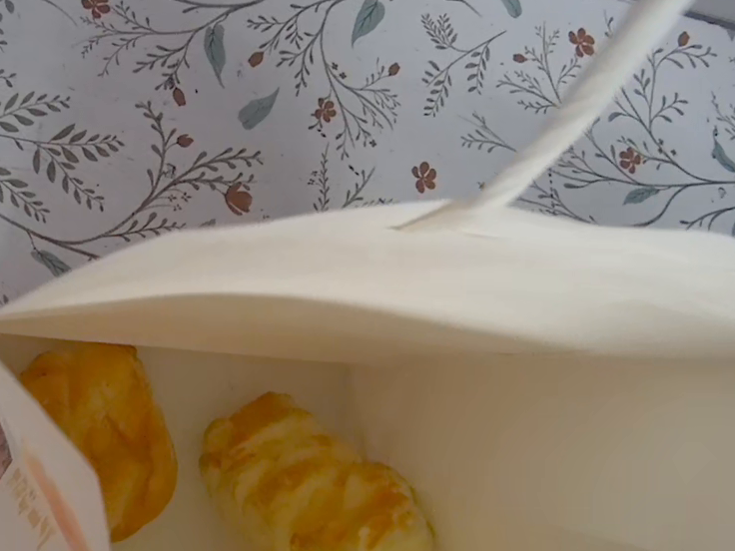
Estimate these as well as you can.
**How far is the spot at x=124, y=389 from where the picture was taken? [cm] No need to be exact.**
28 cm, roughly.

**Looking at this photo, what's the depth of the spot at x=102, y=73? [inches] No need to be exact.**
Its depth is about 13 in.

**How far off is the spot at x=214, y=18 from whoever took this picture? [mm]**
Roughly 375 mm from the viewpoint.

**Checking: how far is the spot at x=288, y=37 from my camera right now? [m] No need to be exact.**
Its depth is about 0.40 m.

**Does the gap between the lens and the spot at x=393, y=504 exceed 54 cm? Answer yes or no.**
No

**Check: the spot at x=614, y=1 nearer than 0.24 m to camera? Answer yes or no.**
No

